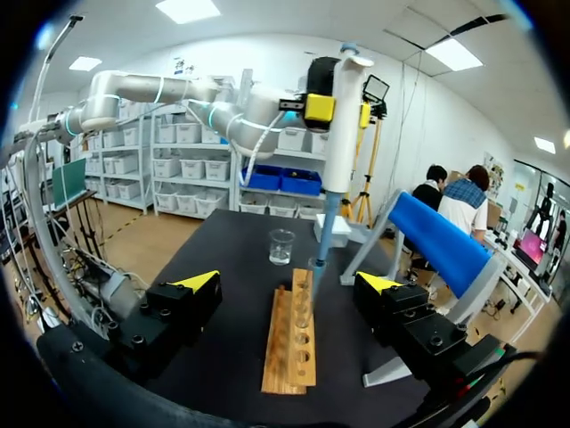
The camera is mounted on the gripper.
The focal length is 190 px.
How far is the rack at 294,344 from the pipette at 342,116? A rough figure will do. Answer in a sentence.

Taking depth into account, the rack at 294,344 and the pipette at 342,116 are 28 centimetres apart.

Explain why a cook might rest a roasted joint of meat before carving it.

Resting helps the meat keep more of its juices when it is sliced.

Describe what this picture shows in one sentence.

A wide-angle view of a lab-like room shows a dark table with a wooden piece with holes and a clear glass container, a white robot arm above it, shelves of white bins behind, and two people off to the right.

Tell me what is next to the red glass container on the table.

The glass container is clear, not red; a wooden piece with holes is near it.

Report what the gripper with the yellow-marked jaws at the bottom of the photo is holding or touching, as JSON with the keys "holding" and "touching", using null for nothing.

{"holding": null, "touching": null}

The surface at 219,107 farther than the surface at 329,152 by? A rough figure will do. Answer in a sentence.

In this image, the surface at 219,107 is behind the surface at 329,152 by roughly 32 centimetres.

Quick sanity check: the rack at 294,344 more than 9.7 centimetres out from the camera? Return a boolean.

True

